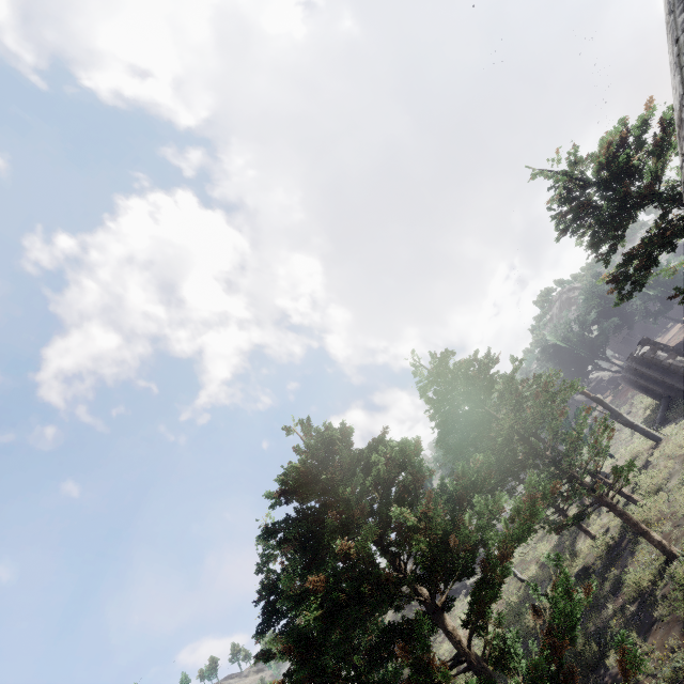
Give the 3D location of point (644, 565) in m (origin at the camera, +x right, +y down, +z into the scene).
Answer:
(11.55, 8.54, 13.04)

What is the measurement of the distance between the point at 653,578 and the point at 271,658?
1389cm

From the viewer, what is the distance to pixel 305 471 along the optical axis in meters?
7.18

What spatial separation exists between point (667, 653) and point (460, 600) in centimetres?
3172

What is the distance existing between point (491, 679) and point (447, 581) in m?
1.85

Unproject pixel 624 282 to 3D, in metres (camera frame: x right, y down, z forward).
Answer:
(9.16, -1.92, 11.09)

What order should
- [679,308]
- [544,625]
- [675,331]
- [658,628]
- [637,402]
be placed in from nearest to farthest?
1. [658,628]
2. [544,625]
3. [637,402]
4. [675,331]
5. [679,308]

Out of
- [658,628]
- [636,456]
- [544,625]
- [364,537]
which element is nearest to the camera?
[364,537]

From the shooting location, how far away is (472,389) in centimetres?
1590

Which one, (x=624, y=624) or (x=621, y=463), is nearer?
(x=624, y=624)

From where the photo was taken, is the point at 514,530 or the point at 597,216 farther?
the point at 597,216

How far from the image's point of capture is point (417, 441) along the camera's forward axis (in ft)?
25.1

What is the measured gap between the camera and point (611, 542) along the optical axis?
16906mm

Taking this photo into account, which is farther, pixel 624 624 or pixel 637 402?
pixel 637 402

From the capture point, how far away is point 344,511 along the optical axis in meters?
6.77

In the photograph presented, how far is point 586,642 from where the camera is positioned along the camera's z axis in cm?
1248

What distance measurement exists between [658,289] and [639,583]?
41614 mm

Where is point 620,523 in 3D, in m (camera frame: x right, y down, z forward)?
(14.13, 9.20, 17.36)

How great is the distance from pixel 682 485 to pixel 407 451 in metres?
16.6

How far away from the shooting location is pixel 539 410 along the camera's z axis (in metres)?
13.9

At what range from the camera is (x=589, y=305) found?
2173 inches

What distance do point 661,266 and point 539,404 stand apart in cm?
4096

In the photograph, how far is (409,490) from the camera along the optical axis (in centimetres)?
680
